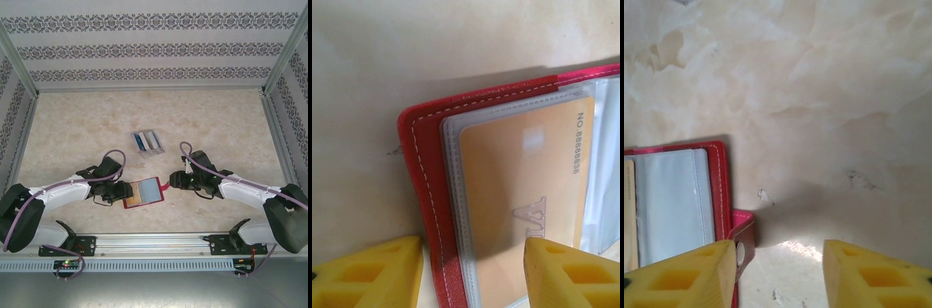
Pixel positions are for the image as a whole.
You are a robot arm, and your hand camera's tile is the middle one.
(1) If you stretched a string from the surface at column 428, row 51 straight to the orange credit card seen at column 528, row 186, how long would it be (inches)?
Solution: 2.2
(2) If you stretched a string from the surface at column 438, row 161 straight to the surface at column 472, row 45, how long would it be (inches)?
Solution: 1.4
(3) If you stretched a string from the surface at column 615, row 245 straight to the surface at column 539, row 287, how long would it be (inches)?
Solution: 4.4
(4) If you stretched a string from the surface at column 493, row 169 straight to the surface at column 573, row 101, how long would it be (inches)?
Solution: 1.5
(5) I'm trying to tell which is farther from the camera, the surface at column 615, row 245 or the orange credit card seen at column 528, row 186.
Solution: surface at column 615, row 245
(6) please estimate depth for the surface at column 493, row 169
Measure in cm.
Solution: 8.1
